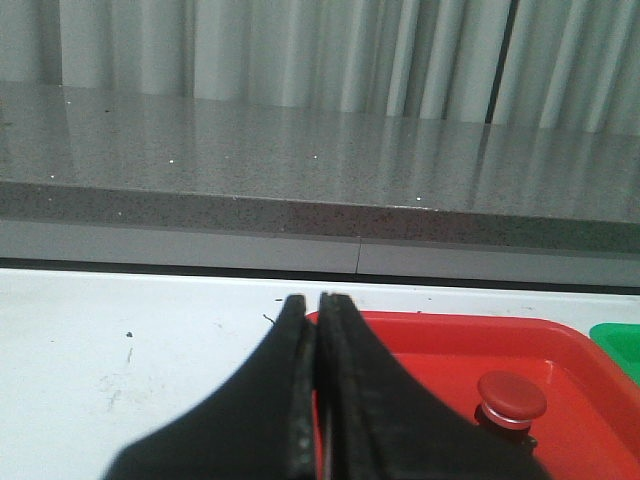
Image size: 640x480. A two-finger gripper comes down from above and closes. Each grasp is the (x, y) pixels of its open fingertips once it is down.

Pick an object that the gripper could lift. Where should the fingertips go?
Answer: [[452, 410], [555, 452]]

